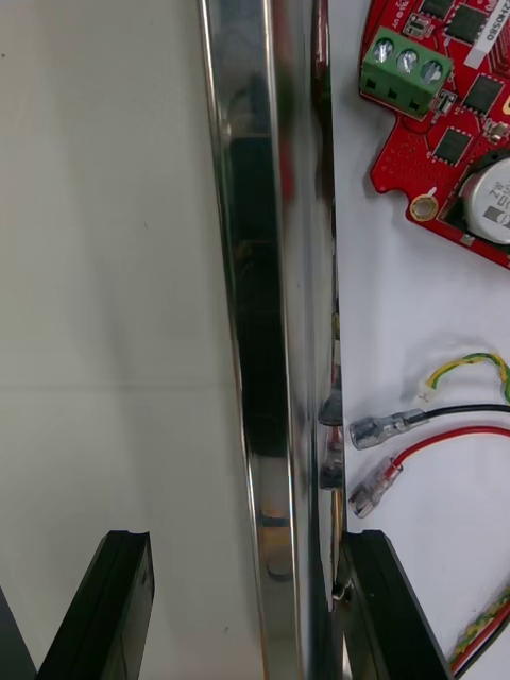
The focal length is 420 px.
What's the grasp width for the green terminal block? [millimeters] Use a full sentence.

The real-world width of the green terminal block is close to 15 millimetres.

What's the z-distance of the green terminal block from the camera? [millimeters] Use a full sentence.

Measured from the camera, the green terminal block is 78 millimetres away.

